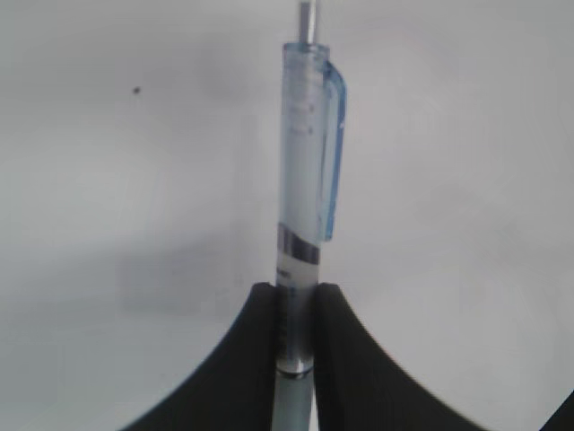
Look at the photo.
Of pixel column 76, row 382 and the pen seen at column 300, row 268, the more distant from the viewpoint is pixel column 76, row 382.
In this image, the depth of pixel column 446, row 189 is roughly 17 cm.
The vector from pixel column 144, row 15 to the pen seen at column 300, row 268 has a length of 9 cm.
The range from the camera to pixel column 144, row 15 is 14 cm.
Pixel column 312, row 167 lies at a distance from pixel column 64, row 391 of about 12 cm.
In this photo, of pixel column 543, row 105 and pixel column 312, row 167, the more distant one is pixel column 543, row 105.
